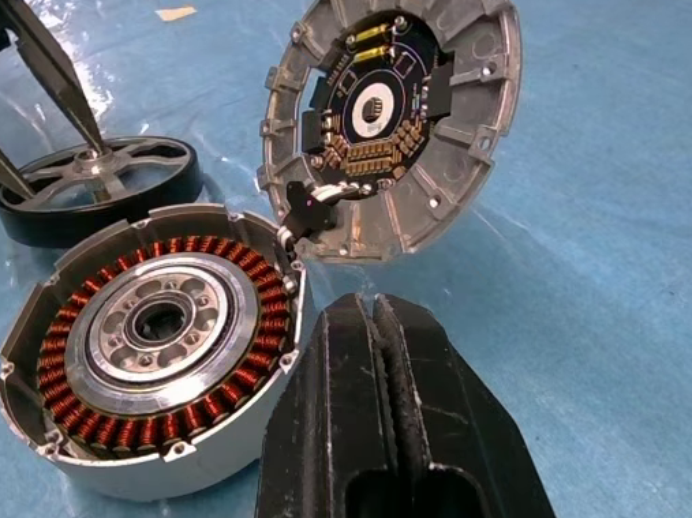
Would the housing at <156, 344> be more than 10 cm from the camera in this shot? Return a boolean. true
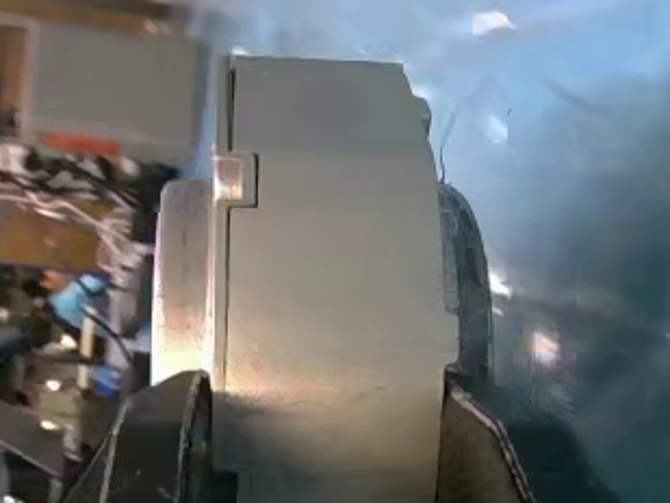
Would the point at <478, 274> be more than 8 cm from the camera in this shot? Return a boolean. true
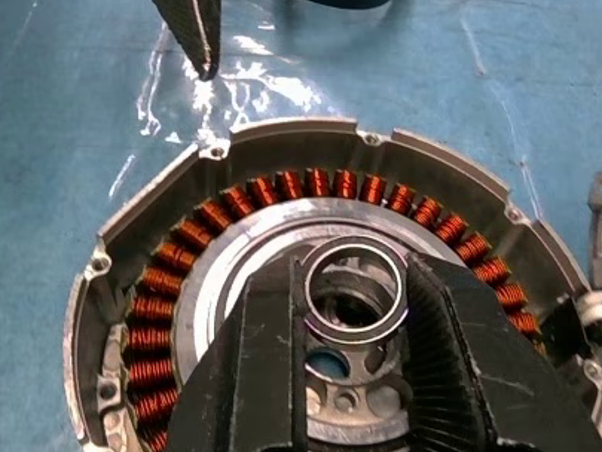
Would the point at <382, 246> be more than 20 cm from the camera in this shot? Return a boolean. false
